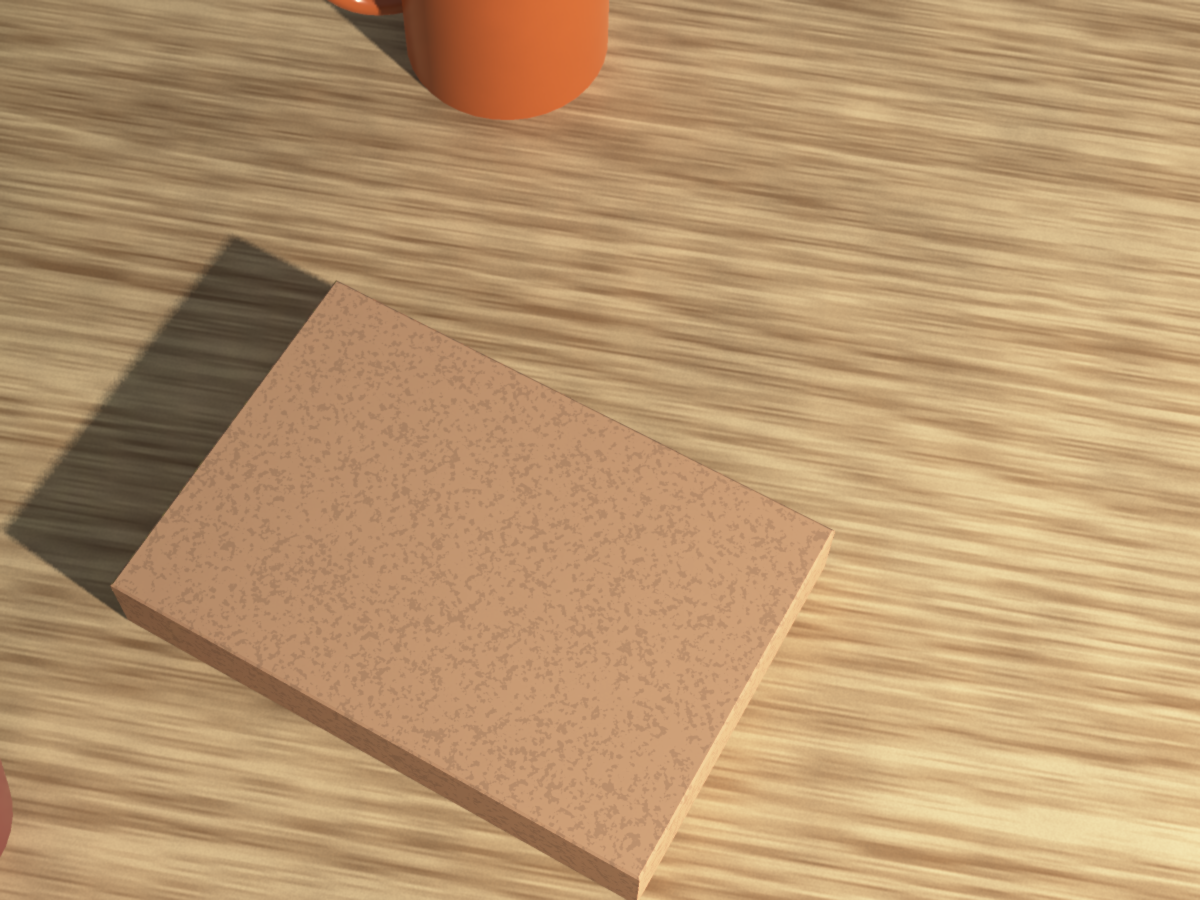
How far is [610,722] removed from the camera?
606mm

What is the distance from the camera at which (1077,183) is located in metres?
0.74

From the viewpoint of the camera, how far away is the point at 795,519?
639 millimetres

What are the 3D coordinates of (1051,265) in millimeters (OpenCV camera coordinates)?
(167, -68, 722)

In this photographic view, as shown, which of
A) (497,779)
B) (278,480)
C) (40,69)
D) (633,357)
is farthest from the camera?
(40,69)

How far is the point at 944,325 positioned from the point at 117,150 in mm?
317

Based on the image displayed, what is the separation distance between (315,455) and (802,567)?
0.540 feet

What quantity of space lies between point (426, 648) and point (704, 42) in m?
0.29

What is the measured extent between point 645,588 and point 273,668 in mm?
120

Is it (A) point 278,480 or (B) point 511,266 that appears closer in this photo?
(A) point 278,480

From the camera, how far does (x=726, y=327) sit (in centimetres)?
70.7

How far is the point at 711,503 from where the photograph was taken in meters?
0.64

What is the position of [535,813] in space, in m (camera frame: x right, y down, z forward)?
(-0.020, 0.110, 0.592)

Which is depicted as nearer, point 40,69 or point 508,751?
point 508,751

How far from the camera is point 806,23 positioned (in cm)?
77.2

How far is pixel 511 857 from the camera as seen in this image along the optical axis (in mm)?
617

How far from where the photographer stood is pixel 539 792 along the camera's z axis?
0.59m
